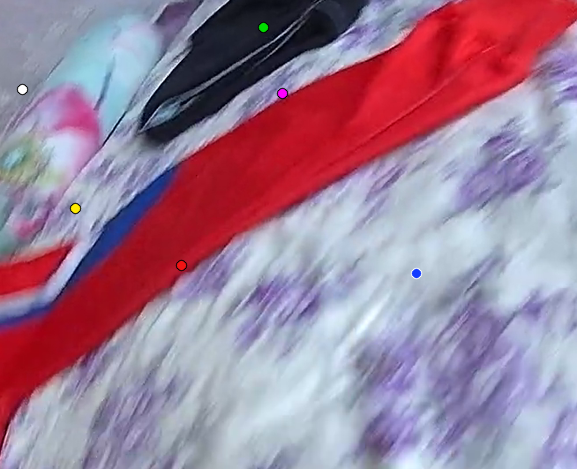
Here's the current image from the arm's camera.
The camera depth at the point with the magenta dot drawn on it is four hundred fourteen millimetres.
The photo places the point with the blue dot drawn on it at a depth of one hundred ninety-five millimetres.
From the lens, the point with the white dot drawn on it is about nine hundred seventy-five millimetres away.
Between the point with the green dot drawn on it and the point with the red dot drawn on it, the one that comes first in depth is the point with the red dot drawn on it.
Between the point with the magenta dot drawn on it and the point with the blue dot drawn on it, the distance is two hundred fifty-seven millimetres.
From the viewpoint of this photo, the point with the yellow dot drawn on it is five hundred ninety-six millimetres away.
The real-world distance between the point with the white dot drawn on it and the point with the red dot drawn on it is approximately eight hundred seventy-five millimetres.
